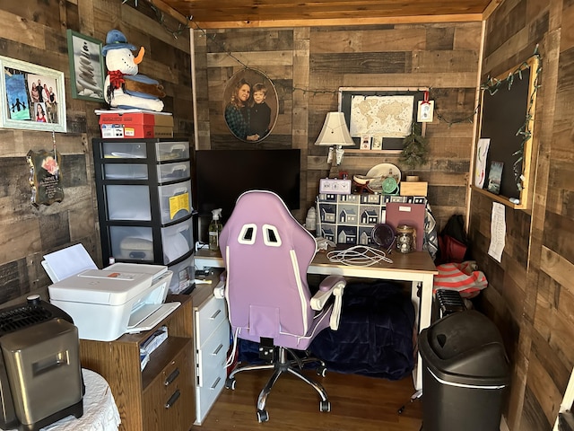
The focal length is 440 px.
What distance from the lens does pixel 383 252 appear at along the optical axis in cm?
274

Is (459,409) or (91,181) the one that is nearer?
(459,409)

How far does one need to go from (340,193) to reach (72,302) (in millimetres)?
1792

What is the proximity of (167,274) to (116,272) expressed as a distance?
0.22 m

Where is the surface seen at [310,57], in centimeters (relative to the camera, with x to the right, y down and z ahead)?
(17, -110, 310)

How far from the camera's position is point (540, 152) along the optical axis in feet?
5.99

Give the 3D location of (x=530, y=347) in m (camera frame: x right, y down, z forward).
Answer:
(1.02, 0.55, 1.85)

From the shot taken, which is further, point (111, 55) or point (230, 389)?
point (230, 389)

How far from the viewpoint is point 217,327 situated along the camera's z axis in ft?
8.11

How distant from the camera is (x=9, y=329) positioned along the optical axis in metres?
1.24

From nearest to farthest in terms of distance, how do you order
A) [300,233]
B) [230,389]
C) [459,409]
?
[459,409], [300,233], [230,389]

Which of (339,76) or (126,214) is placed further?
(339,76)

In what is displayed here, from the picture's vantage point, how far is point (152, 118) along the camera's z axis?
2129mm

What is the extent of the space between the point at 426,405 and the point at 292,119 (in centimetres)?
204

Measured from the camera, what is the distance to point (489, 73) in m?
2.73

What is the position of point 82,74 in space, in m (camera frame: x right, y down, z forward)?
(-0.93, -0.64, 2.02)

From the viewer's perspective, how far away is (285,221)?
2.05 meters

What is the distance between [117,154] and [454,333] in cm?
174

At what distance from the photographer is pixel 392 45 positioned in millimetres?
3002

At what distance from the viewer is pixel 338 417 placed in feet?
7.82

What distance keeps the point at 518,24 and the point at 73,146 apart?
222cm

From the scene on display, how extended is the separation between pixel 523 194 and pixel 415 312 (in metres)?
1.18

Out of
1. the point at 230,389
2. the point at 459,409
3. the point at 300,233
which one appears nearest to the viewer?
the point at 459,409
